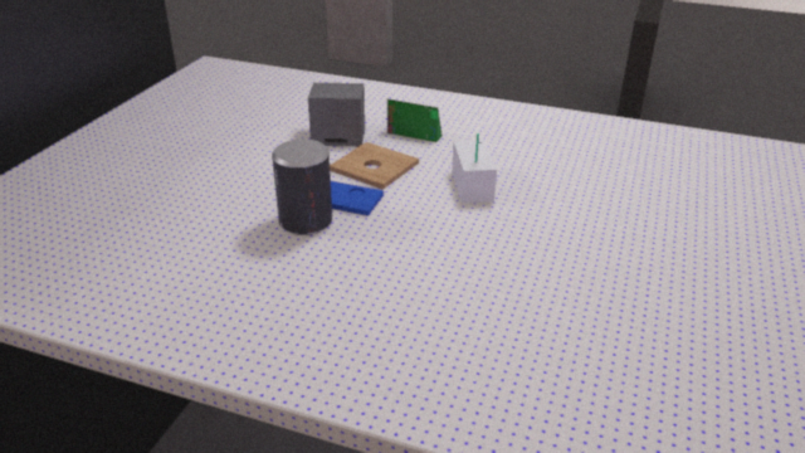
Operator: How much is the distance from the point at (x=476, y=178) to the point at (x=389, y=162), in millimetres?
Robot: 162
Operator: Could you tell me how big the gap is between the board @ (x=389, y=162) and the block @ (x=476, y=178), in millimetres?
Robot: 56
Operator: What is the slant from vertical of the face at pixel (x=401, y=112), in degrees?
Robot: 0
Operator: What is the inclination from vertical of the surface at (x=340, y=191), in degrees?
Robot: 90
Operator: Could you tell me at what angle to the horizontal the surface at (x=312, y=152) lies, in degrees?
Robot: 1
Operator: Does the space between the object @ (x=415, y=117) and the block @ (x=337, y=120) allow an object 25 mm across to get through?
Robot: yes
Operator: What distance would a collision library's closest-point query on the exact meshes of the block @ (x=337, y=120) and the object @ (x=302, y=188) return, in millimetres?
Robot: 191
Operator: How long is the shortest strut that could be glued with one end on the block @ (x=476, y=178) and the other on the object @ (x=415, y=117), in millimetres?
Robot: 100
